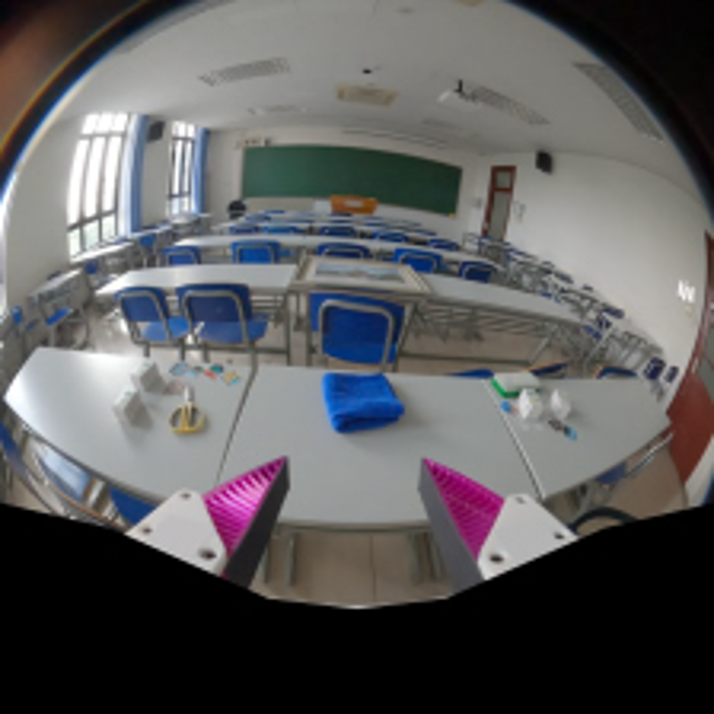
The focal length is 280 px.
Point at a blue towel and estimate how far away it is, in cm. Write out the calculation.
Location: (355, 403)
Edges: (326, 403), (400, 403)
Apparent size = 400 − 326 = 74 px
Physical size ≈ 14.9 cm
Depth = focal length × physical size / apparent size = 280 × 14.9 / 74 = 56.4 cm
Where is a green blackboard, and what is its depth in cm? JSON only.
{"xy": [272, 173], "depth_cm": 543.4}
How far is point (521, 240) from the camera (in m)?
4.873
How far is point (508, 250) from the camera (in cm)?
427.8
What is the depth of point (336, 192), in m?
5.940
